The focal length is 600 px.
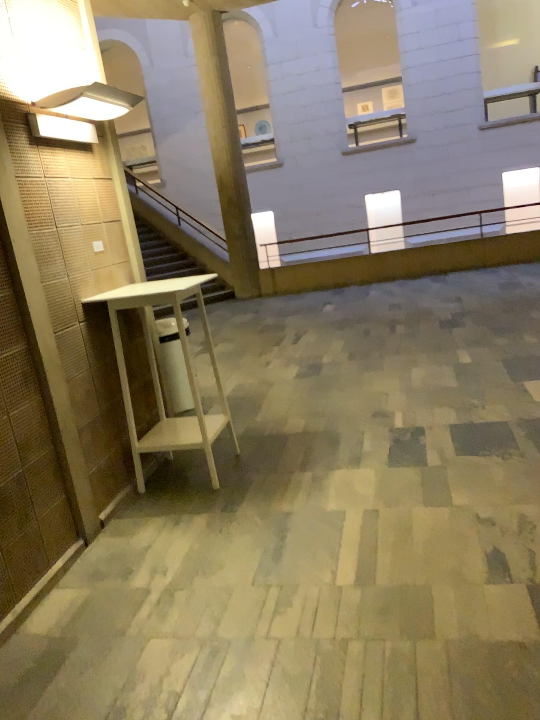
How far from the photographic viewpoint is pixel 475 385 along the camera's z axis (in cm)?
446

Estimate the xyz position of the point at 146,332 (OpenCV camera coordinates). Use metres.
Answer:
(-0.73, -0.12, 3.59)

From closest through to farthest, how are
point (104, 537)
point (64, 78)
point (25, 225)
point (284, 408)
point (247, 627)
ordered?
point (247, 627) → point (25, 225) → point (104, 537) → point (64, 78) → point (284, 408)

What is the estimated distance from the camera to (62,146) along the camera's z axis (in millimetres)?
3123

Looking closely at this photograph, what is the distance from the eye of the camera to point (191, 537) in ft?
9.72

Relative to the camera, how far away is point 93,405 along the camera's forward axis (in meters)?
3.27

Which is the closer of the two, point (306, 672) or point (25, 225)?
point (306, 672)

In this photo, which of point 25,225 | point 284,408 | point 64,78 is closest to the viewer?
point 25,225

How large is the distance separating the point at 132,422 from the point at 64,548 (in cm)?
89

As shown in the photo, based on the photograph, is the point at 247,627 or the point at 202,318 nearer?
the point at 247,627

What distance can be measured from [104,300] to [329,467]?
5.20 feet

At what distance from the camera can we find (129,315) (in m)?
3.52

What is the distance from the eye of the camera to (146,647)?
2.23m

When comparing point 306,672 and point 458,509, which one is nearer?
point 306,672

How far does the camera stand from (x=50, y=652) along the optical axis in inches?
90.0

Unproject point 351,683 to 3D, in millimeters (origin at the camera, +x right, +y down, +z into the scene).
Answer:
(264, 1057, 1914)

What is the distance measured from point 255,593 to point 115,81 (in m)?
3.21

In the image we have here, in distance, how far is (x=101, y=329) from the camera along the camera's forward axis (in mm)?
3389

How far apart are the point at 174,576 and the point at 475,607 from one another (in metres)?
1.27

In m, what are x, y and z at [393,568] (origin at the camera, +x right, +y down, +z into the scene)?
(0.51, 0.89, 2.46)

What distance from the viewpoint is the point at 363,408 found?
4379 mm

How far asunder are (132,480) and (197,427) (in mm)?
486

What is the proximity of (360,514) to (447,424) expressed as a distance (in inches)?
47.2
